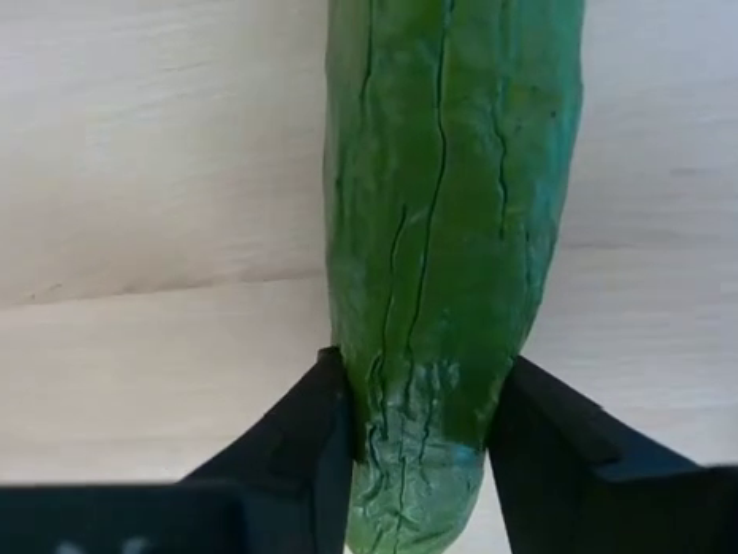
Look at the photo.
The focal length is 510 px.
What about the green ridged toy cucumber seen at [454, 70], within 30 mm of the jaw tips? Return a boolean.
false
